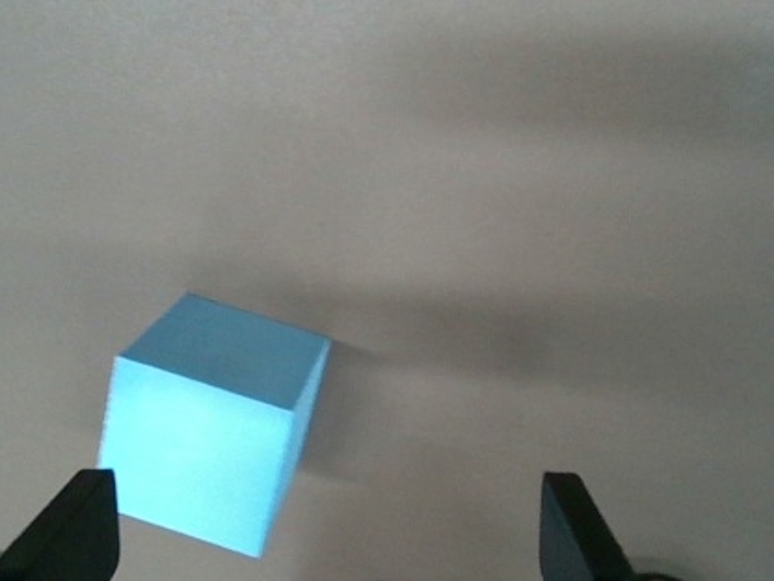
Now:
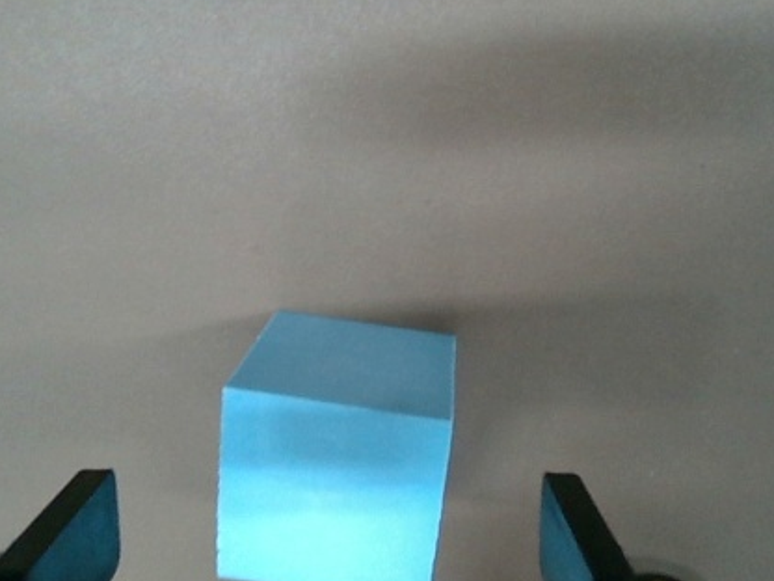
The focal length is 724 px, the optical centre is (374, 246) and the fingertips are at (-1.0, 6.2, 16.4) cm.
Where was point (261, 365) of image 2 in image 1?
[154, 342]
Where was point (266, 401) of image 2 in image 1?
[152, 373]
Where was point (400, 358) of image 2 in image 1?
[275, 350]
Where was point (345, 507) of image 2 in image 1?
[203, 467]
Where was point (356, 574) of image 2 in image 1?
[207, 521]
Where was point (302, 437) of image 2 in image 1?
[176, 407]
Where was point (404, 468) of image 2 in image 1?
[250, 443]
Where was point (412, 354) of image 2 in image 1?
[286, 347]
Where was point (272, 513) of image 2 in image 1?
[146, 462]
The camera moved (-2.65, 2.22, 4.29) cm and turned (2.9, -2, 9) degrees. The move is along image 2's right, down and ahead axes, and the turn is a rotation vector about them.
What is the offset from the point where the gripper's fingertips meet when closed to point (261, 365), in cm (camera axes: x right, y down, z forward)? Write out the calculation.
Same point in image 1: (154, 342)
Lens distortion: small
Without the rotation = (154, 342) rotated by (-2.9, 2, -9) degrees = (200, 410)
Disparity in x = 200 - 261 = -61 px
Pixels from centre = 200 - 374 = -174 px
Depth = (focal length · move right - pixels from centre · move ahead) / disparity = (724 · (-2.65) - (-174) · 4.29) / (-61) = (-1918.6 - (-746.46)) / (-61) = -1172.14 / (-61) = 19.2 cm
Right of the camera = (x - centre x) · depth / focal length = (261 - 374) · 19.2 / 724 = -3.0 cm
Down from the camera = (y - centre y) · depth / focal length = (365 - 246) · 19.2 / 724 = 3.2 cm
Offset = (right, down, depth) - fingertips = (-3.0, 3.2, 19.2) - (-1.0, 6.2, 16.4) = (-2.0, -3.0, 2.8) cm
Between the fingers? no
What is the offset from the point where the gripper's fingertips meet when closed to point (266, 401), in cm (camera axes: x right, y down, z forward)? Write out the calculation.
Same point in image 1: (152, 373)
Lens distortion: small
Without the rotation = (152, 373) rotated by (-2.9, 2, -9) degrees = (202, 441)
Disparity in x = 202 - 266 = -64 px
Pixels from centre = 202 - 374 = -172 px
Depth = (focal length · move right - pixels from centre · move ahead) / disparity = (724 · (-2.65) - (-172) · 4.29) / (-64) = (-1918.6 - (-737.88)) / (-64) = -1180.72 / (-64) = 18.4 cm
Right of the camera = (x - centre x) · depth / focal length = (266 - 374) · 18.4 / 724 = -2.7 cm
Down from the camera = (y - centre y) · depth / focal length = (401 - 246) · 18.4 / 724 = 3.9 cm
Offset = (right, down, depth) - fingertips = (-2.7, 3.9, 18.4) - (-1.0, 6.2, 16.4) = (-1.7, -2.3, 2.0) cm
Between the fingers? no
